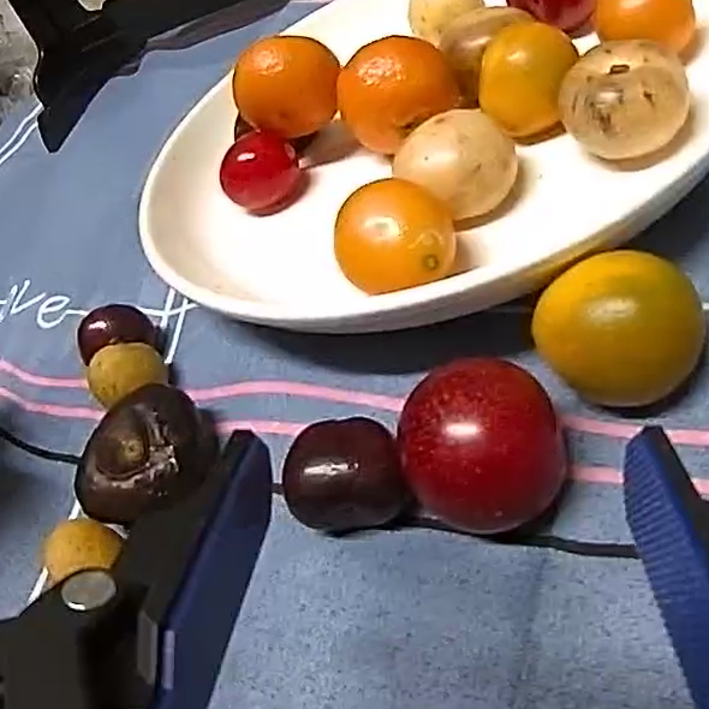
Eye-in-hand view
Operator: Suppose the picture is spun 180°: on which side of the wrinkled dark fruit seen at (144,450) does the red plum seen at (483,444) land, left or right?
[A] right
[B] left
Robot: [B]
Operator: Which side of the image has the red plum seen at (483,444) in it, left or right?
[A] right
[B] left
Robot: [A]
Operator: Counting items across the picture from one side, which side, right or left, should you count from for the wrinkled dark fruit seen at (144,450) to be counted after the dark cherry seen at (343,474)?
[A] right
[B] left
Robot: [A]
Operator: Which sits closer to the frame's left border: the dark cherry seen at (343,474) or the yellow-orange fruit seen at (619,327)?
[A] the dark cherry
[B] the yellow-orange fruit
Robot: [A]
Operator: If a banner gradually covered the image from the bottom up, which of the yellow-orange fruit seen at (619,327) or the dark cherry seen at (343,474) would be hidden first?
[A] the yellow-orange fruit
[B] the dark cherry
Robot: [B]
